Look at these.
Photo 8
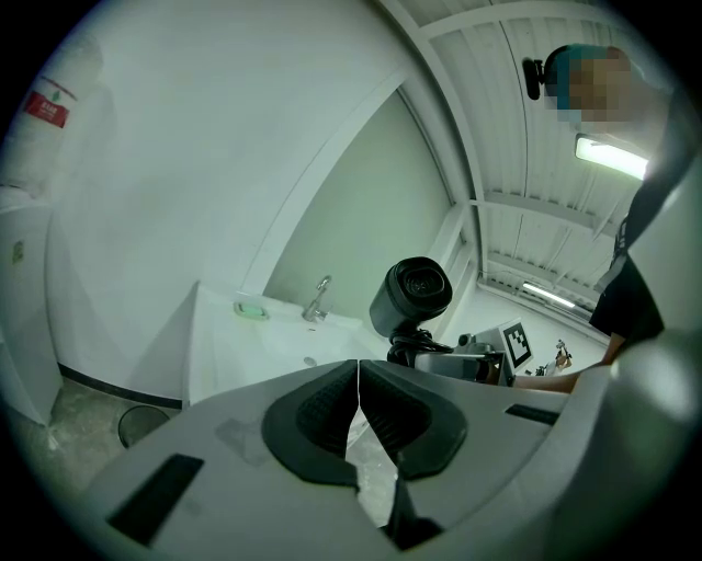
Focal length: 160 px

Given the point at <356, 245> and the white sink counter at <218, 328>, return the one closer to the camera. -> the white sink counter at <218, 328>
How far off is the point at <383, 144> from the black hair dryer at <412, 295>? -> around 123.5cm
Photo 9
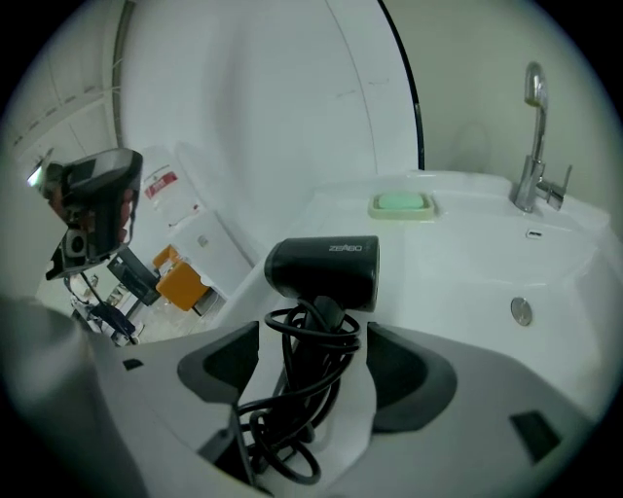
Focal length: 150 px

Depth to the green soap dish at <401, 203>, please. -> around 24.2cm
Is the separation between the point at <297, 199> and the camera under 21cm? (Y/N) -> N
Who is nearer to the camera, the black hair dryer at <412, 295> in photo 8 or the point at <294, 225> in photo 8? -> the black hair dryer at <412, 295> in photo 8
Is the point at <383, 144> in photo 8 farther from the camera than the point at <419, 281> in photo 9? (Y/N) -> Y
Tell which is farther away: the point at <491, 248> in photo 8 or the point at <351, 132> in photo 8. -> the point at <491, 248> in photo 8
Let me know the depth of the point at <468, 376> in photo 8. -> around 15.0cm
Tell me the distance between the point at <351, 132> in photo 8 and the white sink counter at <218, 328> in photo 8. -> around 96.6cm
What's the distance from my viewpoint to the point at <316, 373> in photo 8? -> around 8.4cm
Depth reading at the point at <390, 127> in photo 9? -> around 22.9cm
